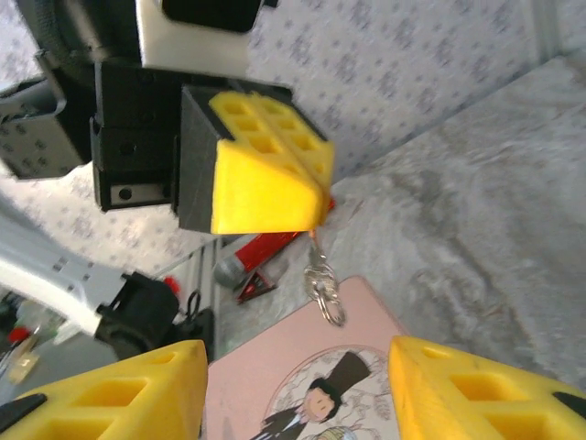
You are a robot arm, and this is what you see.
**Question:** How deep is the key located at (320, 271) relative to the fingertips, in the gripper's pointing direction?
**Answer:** I'd say 4 centimeters.

